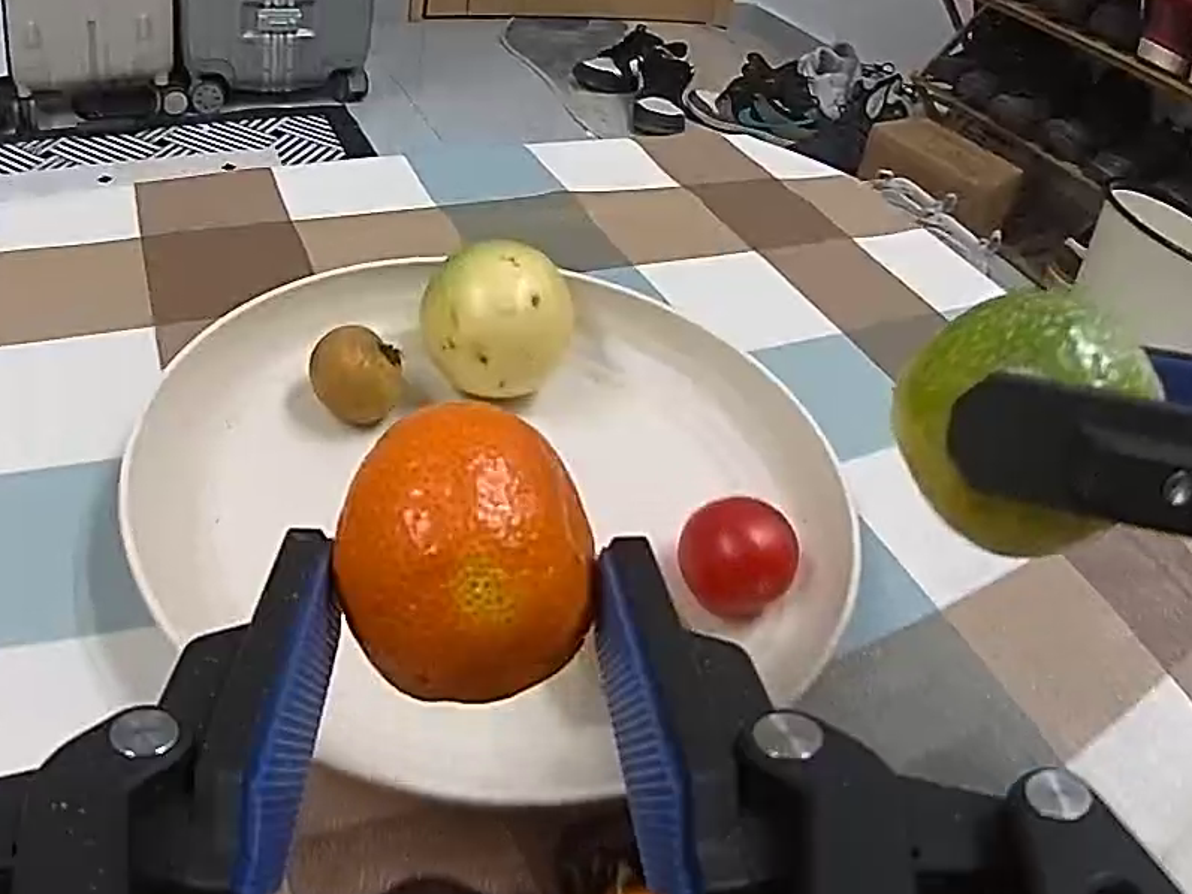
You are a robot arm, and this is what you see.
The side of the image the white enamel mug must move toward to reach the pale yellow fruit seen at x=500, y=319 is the left.
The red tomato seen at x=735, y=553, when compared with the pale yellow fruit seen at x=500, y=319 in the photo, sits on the right.
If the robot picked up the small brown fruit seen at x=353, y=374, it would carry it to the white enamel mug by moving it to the right in the frame.
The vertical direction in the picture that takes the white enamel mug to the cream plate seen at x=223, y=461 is down.
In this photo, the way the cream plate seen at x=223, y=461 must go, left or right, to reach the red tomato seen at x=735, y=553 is right.
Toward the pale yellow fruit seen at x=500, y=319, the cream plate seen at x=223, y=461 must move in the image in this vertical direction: up.
